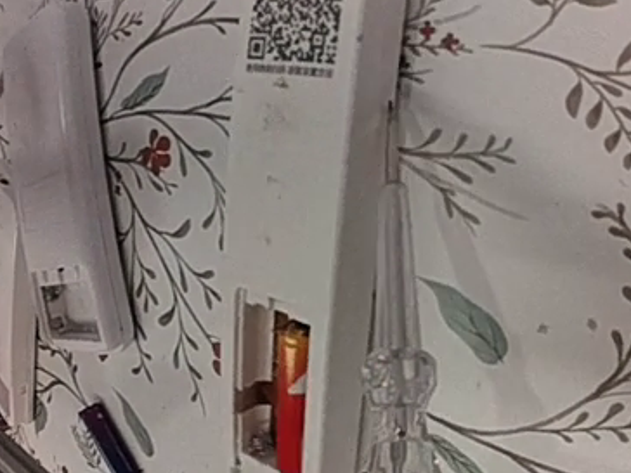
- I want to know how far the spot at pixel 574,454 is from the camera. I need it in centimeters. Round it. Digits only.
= 12
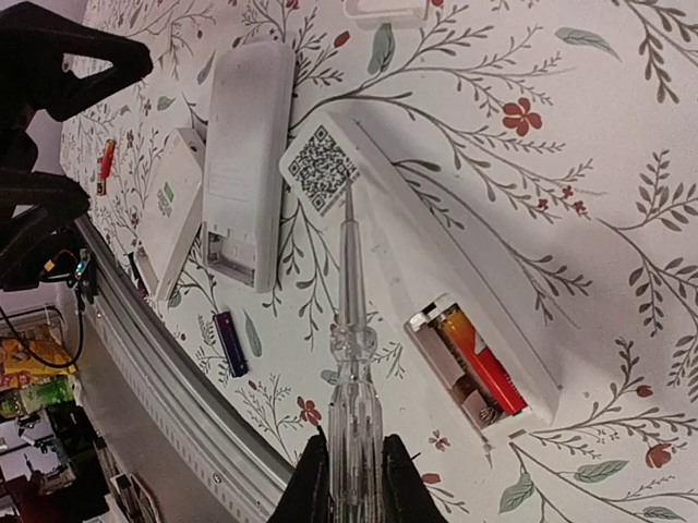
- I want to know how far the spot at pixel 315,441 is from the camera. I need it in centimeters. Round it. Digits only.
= 8
